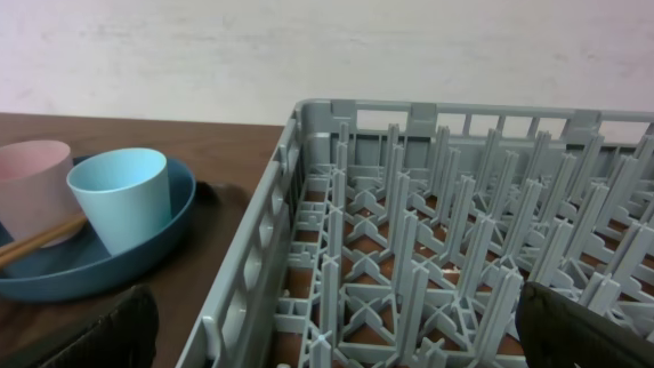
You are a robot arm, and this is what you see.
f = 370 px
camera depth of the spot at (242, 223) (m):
0.234
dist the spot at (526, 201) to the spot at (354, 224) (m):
0.162
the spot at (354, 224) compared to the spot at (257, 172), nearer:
spot at (354, 224)
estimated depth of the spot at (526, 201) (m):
0.324
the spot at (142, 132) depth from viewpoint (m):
0.596
